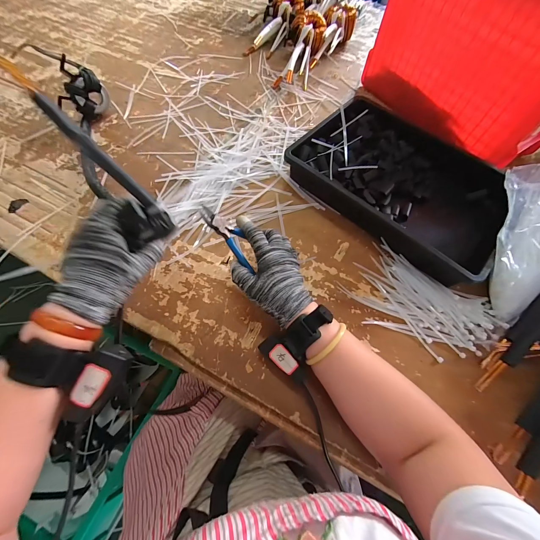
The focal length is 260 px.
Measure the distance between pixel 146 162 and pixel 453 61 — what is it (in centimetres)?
60.0

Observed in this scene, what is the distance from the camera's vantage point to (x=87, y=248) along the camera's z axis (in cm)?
26.8

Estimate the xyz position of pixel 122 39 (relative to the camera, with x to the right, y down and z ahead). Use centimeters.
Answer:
(-40.0, -62.4, 70.3)

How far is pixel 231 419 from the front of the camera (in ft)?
1.460

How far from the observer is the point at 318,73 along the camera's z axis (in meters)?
0.677

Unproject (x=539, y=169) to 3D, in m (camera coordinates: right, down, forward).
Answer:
(0.402, -0.149, 0.388)

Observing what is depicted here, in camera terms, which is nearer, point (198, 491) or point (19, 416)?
point (19, 416)

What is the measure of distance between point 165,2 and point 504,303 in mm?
1182

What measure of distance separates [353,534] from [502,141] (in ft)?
2.037

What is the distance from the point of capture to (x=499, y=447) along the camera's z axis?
328 millimetres

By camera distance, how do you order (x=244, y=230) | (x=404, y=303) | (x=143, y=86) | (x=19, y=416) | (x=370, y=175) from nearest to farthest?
(x=19, y=416) < (x=244, y=230) < (x=404, y=303) < (x=370, y=175) < (x=143, y=86)

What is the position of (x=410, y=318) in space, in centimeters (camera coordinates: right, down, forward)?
(21.5, 7.3, 39.6)

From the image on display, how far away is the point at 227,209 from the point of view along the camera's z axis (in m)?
0.471

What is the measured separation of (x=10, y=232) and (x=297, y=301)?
489 millimetres

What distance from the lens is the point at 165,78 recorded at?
0.634m

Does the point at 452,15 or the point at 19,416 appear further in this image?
the point at 452,15

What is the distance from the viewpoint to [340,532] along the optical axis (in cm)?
18.6

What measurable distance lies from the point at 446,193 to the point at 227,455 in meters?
0.620

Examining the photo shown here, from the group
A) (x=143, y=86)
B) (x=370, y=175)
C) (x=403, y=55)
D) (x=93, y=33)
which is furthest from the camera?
(x=93, y=33)

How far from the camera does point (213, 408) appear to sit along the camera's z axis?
1.504 feet

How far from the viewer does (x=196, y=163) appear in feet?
1.683

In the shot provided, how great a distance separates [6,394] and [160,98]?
0.627 metres

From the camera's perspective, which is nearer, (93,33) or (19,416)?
(19,416)
